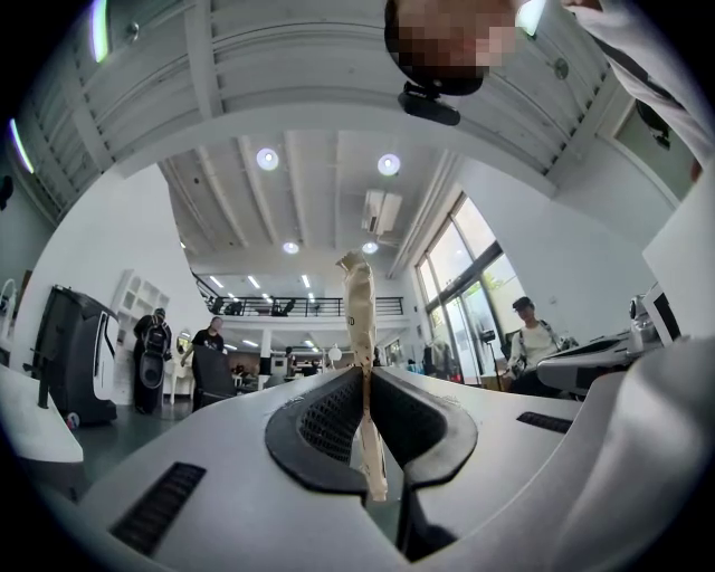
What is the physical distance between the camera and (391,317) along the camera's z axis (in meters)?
6.196

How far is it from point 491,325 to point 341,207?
5335mm

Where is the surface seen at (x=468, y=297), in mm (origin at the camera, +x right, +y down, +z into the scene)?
(2616, 308, 3730)

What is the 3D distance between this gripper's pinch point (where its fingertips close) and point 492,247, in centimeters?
385.2

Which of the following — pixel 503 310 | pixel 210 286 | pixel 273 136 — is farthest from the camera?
pixel 210 286

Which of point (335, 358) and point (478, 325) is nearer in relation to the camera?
point (335, 358)

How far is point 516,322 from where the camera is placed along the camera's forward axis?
7.781ft

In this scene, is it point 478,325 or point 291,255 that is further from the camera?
point 291,255

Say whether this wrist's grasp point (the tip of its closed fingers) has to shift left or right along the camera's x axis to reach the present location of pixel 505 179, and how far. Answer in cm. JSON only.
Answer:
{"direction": "right", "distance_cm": 248.6}

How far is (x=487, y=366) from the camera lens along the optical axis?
2894 millimetres

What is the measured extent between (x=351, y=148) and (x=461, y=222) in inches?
136.27

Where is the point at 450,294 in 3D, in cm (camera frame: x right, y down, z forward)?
(244.0, 25.3, 431.4)

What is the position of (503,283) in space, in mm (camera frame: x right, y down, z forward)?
(2749, -38, 2722)

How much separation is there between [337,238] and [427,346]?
4917 millimetres

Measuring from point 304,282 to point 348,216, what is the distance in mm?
3033

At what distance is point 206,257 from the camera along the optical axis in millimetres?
5709

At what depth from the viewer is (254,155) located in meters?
3.584

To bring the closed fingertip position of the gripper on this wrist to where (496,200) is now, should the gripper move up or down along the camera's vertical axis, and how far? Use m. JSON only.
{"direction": "up", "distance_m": 1.590}

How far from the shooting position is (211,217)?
15.581ft

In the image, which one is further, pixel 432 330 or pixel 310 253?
pixel 310 253

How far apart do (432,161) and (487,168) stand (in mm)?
1892

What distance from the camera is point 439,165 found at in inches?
128.28

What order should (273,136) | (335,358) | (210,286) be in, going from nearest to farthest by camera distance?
(335,358)
(273,136)
(210,286)

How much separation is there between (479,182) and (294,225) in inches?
231.57

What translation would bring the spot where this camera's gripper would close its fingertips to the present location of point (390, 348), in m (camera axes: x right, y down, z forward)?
(1.200, 2.589, 6.678)

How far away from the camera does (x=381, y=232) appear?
5.529 m

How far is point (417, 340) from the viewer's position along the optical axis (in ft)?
17.959
